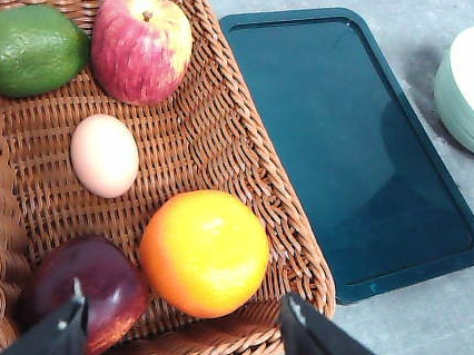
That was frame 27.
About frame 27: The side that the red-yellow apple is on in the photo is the left.
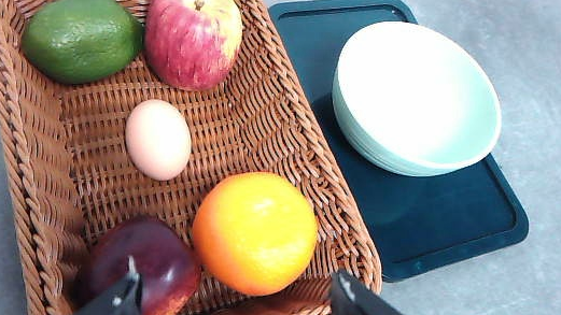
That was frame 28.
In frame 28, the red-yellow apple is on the left.
